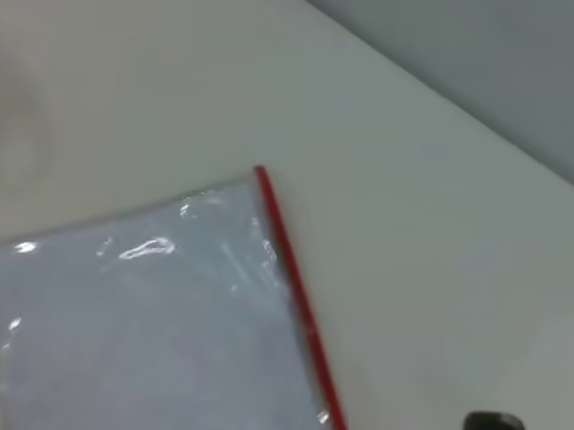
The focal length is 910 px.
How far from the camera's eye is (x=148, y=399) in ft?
2.23

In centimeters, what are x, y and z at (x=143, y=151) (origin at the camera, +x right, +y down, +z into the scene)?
(-12.1, -5.4, 78.3)

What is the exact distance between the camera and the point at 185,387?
68.4cm

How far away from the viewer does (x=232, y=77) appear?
0.82 meters

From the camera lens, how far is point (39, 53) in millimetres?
827

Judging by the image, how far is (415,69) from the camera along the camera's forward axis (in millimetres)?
820

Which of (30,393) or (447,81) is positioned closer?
(30,393)

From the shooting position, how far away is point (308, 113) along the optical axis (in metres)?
0.81

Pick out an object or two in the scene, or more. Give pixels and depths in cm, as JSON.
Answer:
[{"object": "zipper", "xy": [320, 358], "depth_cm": 69.7}]

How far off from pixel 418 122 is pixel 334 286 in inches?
7.02

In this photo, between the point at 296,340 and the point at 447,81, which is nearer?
the point at 296,340

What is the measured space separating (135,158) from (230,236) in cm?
10.9

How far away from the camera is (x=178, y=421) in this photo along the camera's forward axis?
0.67m

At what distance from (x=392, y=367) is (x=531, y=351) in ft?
0.36

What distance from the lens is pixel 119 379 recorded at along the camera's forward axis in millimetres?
686

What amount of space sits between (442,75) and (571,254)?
19.2 centimetres

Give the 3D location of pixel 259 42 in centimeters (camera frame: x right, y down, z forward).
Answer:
(-2.5, -15.8, 84.3)
